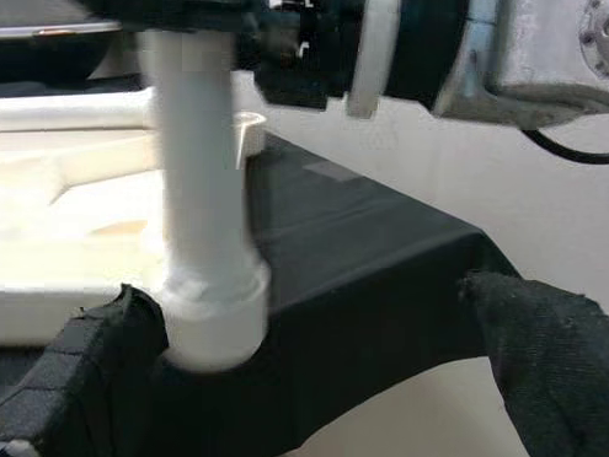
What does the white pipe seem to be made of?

Plastic, probably PVC

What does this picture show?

A close-up from a robot's wrist or gripper shows a white pipe-like piece with a wider end in front of a table covered in black cloth.

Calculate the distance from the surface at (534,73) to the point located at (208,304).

14.8 cm

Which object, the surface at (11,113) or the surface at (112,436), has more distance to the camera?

the surface at (11,113)

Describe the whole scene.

A white pipe-like piece with a wider end hangs down in the foreground, slightly blurred, between two dark, fabric-wrapped gripper fingers. Behind it are a brightly lit white tray-like object and a black cloth draped over a surface. Black and silver machine parts with a black cable are at the top, against a pale background.

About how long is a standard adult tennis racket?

About 69 cm (27 inches)

